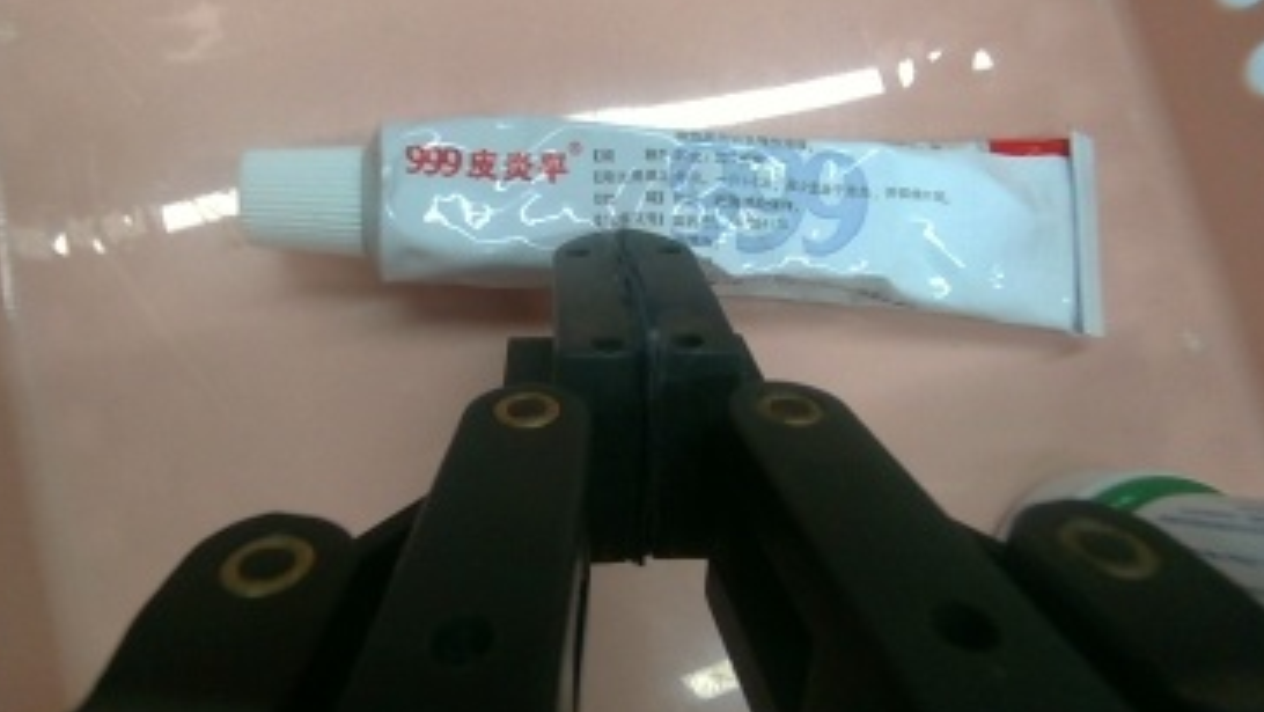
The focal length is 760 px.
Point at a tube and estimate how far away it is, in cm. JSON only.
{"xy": [810, 220], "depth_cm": 10.6}
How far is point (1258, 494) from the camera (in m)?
0.128
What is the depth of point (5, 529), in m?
0.099
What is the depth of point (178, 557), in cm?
10.8
